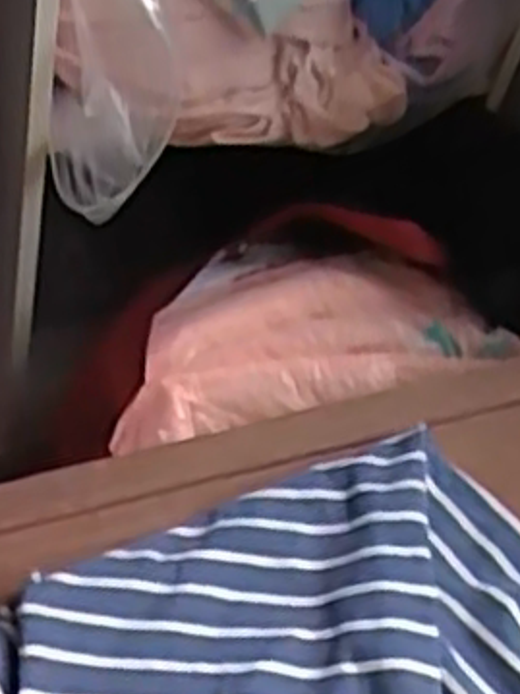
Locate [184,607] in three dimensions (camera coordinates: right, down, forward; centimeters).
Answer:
(-3.4, 11.6, 54.6)

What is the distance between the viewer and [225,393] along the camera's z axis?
85.0cm

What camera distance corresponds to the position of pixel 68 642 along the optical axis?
1.720 ft

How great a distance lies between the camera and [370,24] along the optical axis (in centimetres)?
84.9

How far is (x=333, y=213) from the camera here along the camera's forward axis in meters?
0.954

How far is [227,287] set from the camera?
3.058ft

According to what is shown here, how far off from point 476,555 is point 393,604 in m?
0.066

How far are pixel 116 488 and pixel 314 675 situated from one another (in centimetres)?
13.9

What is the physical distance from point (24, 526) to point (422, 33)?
473 millimetres

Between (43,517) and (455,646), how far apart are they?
200mm

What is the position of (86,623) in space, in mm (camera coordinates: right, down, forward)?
(-76, 120, 533)

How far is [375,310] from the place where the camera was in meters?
0.892

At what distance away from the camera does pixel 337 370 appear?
85.8 centimetres

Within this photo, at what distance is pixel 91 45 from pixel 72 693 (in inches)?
18.83

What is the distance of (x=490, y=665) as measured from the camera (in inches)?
21.43

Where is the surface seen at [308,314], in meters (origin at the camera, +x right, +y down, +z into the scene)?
(0.035, -0.024, 0.887)

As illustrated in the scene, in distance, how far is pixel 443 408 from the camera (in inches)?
25.35

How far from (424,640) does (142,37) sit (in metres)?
0.468
